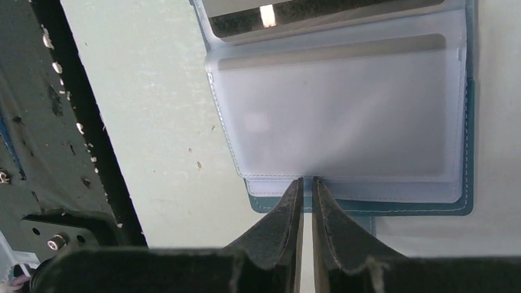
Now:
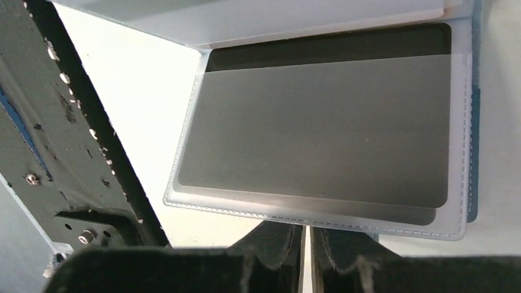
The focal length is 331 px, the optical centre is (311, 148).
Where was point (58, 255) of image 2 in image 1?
[16, 267]
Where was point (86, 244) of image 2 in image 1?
[55, 250]
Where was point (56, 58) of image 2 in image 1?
[50, 46]
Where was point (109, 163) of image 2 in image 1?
[93, 160]
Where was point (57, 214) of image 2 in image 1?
[25, 218]
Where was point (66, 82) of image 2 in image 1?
[57, 71]
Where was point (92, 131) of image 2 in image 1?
[80, 125]
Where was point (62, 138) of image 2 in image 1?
[44, 132]
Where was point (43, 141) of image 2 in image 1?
[22, 135]
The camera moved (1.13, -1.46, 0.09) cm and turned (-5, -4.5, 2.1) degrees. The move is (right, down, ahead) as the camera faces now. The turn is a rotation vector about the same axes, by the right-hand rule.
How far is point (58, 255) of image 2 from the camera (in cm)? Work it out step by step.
Match in image 1: (16, 267)
Lens distortion: small
With the camera's turn undone = (16, 267) rotated by (5, 4.5, -2.1) degrees = (70, 238)
Parallax in y = 238 - 255 = -17 px
Pixels from centre = 238 - 148 = 90 px
Depth = (focal length * move down - pixels from centre * move ahead) / parallax = (331 * (-1.46) - 90 * 0.09) / (-17) = (-483.26 - 8.1) / (-17) = -491.36 / (-17) = 28.9 cm
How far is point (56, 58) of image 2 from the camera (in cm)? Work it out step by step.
Match in image 1: (50, 46)
Lens distortion: small
With the camera's turn undone = (50, 46) rotated by (5, 4.5, -2.1) degrees = (79, 29)
Parallax in y = 29 - 58 = -29 px
Pixels from centre = 29 - 148 = -119 px
Depth = (focal length * move down - pixels from centre * move ahead) / parallax = (331 * (-1.46) - (-119) * 0.09) / (-29) = (-483.26 - (-10.71)) / (-29) = -472.55 / (-29) = 16.3 cm
